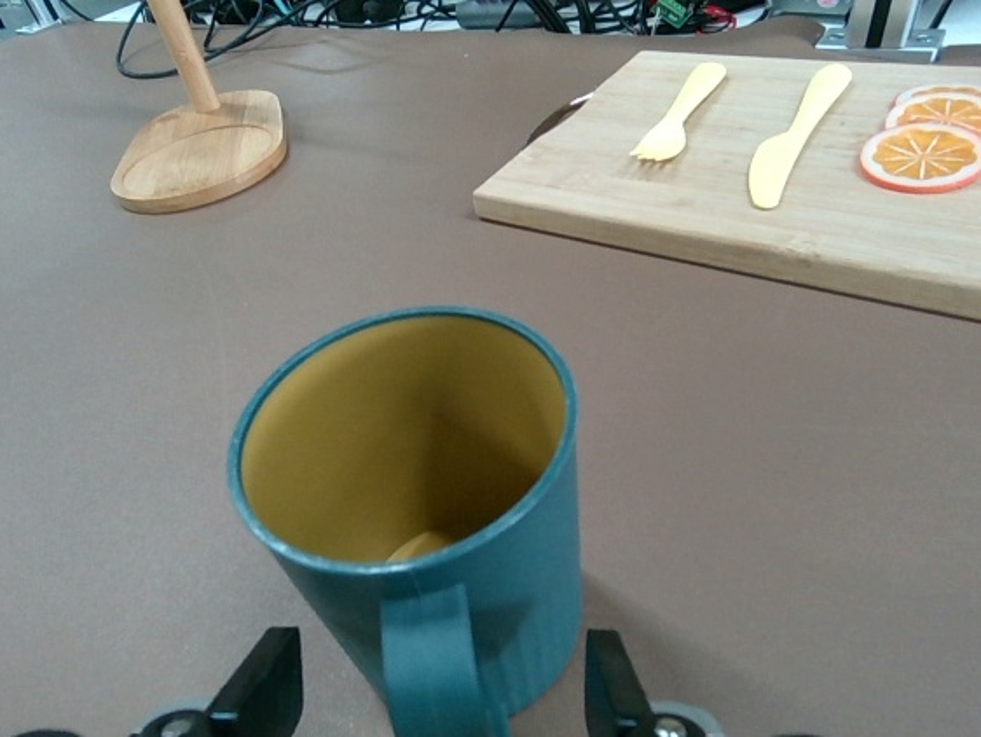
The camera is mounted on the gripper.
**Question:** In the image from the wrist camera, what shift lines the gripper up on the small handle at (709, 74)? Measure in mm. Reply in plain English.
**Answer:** Translate 162 millimetres right and 274 millimetres up.

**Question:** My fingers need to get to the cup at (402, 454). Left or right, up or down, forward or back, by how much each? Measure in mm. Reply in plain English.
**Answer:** Roughly 16 millimetres left, 48 millimetres up and 58 millimetres forward.

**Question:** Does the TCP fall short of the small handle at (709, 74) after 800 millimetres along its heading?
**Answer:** no

